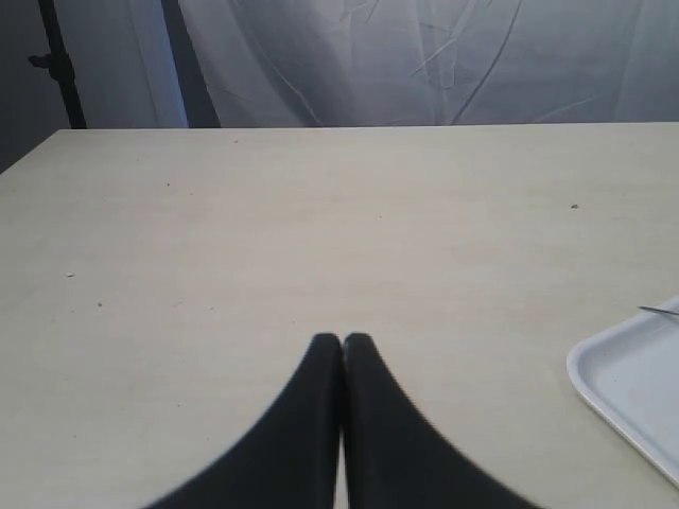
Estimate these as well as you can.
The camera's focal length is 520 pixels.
(1) What's the depth of point x=532, y=367 in this frame?
A. 13.3 in
B. 18.9 in
C. 6.6 in
D. 9.4 in
Solution: A
(2) Quick one: point x=148, y=429 nearer the lens than point x=329, y=356?
A. No
B. Yes
Solution: A
(3) How distant is point x=329, y=356 from point x=508, y=398?
A. 3.7 in
B. 6.1 in
C. 9.9 in
D. 2.3 in
Solution: C
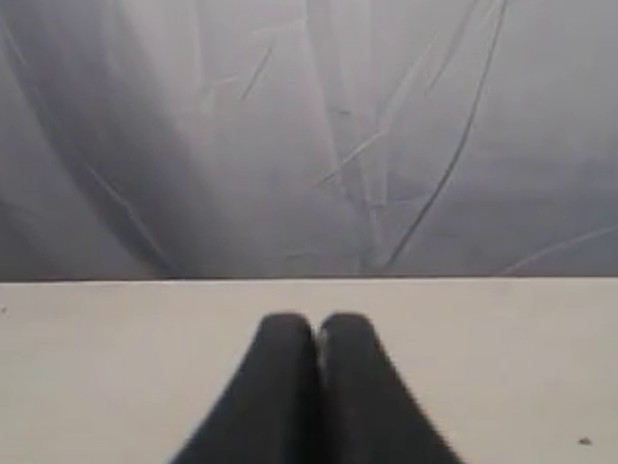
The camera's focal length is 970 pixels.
(4) What's the depth of point x=559, y=219 in this frame?
A. 71.9 in
B. 35.5 in
Solution: B
(5) Quick one: point x=227, y=425 nearer the lens than point x=209, y=250?
A. No
B. Yes
Solution: B
(6) How distant is point x=174, y=128 from point x=254, y=319?
A. 5.7 in
B. 10.2 in
C. 3.2 in
D. 1.8 in
Solution: B
